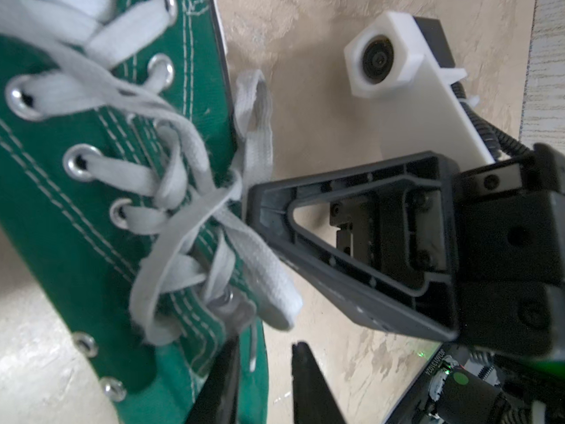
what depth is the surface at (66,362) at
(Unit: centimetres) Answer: From the viewpoint of this photo, the surface at (66,362) is 11.8 centimetres away.
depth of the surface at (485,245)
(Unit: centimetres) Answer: In this image, the depth of the surface at (485,245) is roughly 11.3 centimetres.
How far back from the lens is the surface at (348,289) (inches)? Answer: From the lens, the surface at (348,289) is about 4.1 inches away.
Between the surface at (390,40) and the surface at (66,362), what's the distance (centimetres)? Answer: The segment joining the surface at (390,40) and the surface at (66,362) has a length of 19.4 centimetres.
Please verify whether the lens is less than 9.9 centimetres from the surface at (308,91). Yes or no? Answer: No
